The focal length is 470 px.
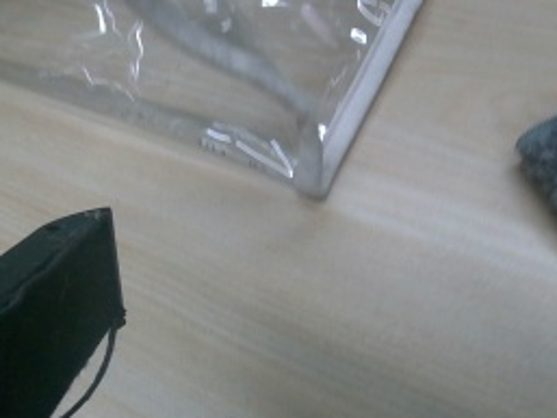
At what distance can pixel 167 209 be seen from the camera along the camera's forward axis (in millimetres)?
175

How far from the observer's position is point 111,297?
81mm

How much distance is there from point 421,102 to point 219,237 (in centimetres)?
9.3

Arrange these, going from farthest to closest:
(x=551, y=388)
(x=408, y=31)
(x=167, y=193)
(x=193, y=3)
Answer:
(x=193, y=3)
(x=408, y=31)
(x=167, y=193)
(x=551, y=388)

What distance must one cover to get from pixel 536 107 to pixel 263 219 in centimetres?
11.1

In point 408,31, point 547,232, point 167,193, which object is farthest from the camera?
point 408,31

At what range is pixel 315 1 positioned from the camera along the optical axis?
22.3cm

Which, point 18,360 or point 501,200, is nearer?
point 18,360

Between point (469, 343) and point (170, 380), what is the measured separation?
8.8 centimetres

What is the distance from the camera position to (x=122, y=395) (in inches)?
5.66

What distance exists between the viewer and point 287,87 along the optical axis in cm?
19.7

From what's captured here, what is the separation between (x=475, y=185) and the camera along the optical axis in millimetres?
159

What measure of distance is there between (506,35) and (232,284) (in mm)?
154

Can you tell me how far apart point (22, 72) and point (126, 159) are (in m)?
0.087

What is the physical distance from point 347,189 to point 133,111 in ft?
0.331

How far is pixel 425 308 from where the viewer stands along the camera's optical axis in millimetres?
141

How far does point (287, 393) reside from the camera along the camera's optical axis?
0.446 ft

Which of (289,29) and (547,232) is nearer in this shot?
(547,232)

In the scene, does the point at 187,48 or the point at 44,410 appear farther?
the point at 187,48

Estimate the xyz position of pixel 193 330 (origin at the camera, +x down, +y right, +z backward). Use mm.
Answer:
(38, -26, -150)

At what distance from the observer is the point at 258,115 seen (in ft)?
0.629

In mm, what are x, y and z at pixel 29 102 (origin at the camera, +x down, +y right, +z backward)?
(-49, -113, -219)

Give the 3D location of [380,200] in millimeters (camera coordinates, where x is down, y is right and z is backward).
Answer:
(-3, 36, -162)
